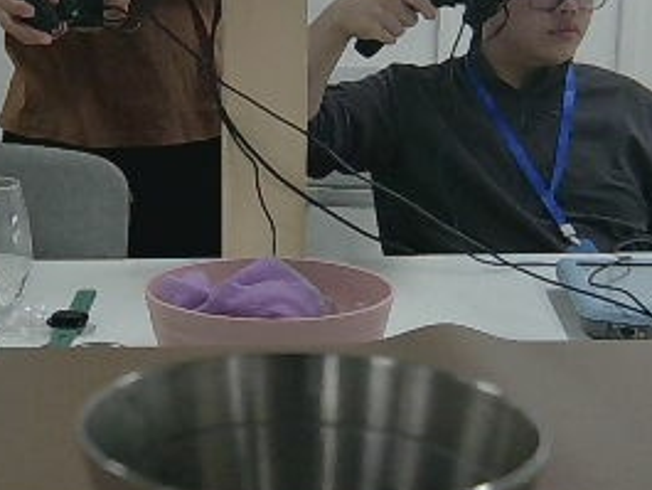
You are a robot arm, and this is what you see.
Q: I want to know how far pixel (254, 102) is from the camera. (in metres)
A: The camera is 1.294 metres from pixel (254, 102).
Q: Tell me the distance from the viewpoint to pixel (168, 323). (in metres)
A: Maybe 0.840 metres.
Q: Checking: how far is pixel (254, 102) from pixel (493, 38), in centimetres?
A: Estimated: 53.0 centimetres.
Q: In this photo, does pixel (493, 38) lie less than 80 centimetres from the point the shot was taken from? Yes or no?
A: no
